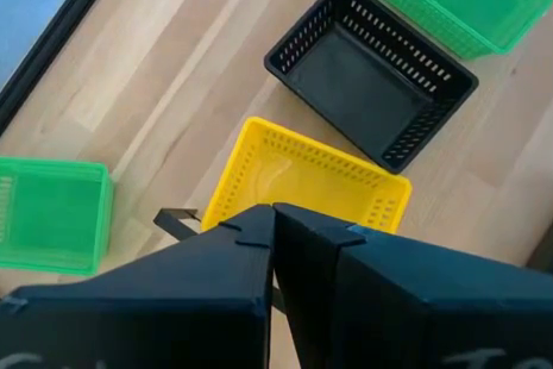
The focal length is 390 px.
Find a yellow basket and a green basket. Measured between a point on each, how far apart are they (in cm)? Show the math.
Yellow basket: pixel (284, 168), depth ≈ 40.3 cm
Green basket: pixel (39, 201), depth ≈ 44.7 cm
Gap in the image plane ≈ 28.2 cm
Depth gap = 44.7 − 40.3 = 4.4 cm
Distance = √(gap in the image plane² + depth gap²) = √(28.2² + 4.4²) = 28.5 cm
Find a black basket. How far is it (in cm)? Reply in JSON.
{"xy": [372, 75], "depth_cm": 40.4}
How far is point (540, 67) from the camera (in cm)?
42.1
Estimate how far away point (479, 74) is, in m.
0.426
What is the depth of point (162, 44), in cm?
46.6
